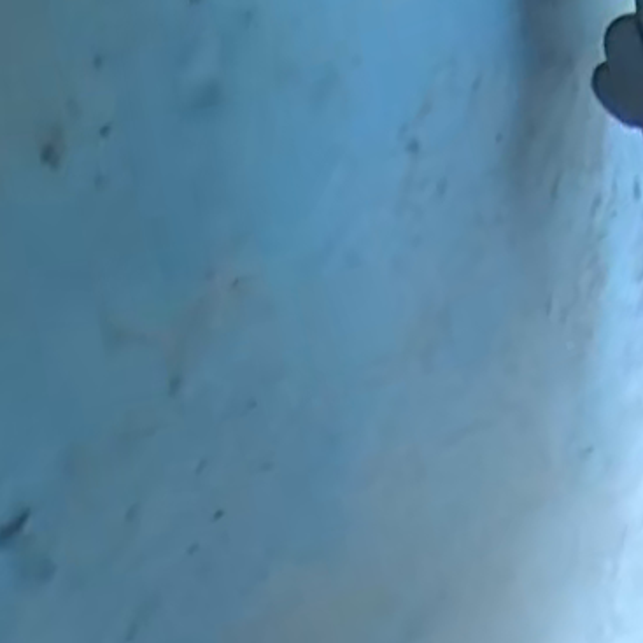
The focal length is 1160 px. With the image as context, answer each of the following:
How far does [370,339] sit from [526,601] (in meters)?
0.267

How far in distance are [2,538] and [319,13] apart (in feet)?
0.504

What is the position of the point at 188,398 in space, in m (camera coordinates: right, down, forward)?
(-0.036, 0.021, 0.317)

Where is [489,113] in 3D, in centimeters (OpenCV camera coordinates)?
(5.8, -7.3, 40.0)

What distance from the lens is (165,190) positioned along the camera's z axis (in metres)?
0.280

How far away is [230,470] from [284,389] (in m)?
0.029

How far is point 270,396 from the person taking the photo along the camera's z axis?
1.148 ft

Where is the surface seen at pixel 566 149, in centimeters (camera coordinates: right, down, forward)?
(9.9, -7.0, 46.4)

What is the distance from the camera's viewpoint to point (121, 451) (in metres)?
0.304

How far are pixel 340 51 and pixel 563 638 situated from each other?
472 mm

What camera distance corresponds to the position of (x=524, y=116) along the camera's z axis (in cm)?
42.1

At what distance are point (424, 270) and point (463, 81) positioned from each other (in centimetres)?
6.5

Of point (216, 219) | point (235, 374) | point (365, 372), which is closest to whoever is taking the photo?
point (216, 219)

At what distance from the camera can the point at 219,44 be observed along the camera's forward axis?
0.279m

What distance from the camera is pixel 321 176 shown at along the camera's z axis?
1.086 feet

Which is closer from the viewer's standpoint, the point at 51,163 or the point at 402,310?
the point at 51,163

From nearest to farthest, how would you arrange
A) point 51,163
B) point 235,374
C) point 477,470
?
point 51,163
point 235,374
point 477,470

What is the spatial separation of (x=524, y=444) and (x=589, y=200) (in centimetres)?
11.6

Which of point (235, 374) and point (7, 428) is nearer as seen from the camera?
point (7, 428)

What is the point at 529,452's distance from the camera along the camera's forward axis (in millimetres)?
540

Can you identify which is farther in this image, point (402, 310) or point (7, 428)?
point (402, 310)

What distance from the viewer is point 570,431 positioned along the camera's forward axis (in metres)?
0.578

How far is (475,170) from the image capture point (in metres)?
0.405
